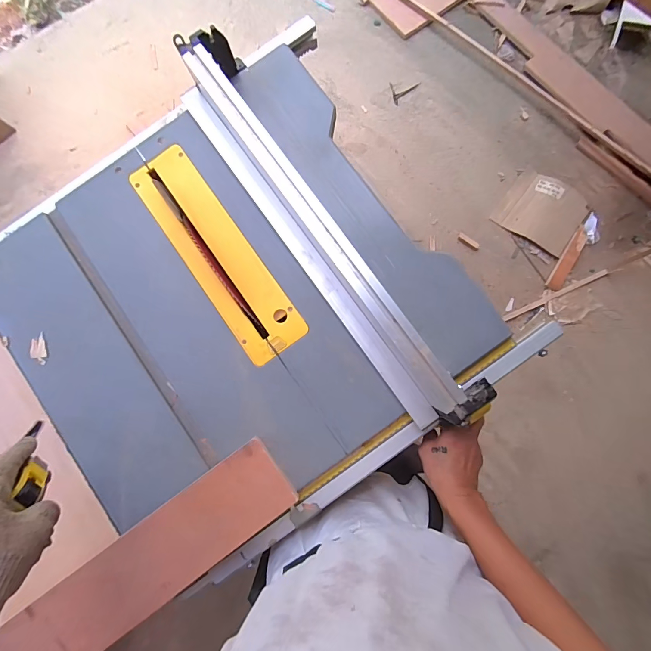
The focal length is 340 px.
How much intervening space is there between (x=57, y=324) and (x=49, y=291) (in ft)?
0.170

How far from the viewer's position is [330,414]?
484mm

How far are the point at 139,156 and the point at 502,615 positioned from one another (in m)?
0.693

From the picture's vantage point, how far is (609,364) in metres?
1.135

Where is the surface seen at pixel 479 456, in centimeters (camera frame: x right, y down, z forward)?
(21.6, 18.4, 48.2)

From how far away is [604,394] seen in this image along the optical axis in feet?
3.703

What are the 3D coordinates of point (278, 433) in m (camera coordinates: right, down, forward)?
(-0.066, 0.152, 0.485)

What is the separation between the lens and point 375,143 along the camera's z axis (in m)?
1.280

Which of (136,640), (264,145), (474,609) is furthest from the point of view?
(136,640)

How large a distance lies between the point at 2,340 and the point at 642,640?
5.821 ft

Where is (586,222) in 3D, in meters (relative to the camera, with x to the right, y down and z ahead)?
(0.900, -0.356, 1.188)

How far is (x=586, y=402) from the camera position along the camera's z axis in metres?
1.138

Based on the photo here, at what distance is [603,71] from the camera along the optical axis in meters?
1.194

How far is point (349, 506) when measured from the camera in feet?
1.680

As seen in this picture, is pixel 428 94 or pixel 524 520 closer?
pixel 524 520

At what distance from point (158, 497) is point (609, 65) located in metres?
1.800

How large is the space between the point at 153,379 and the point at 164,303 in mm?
113

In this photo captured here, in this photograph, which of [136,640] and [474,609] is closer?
[474,609]

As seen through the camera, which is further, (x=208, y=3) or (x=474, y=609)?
(x=208, y=3)

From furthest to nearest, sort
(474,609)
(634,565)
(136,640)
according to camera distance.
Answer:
(136,640) > (634,565) > (474,609)

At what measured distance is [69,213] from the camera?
0.525 metres

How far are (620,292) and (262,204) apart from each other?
127.2cm

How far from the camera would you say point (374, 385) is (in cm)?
47.7
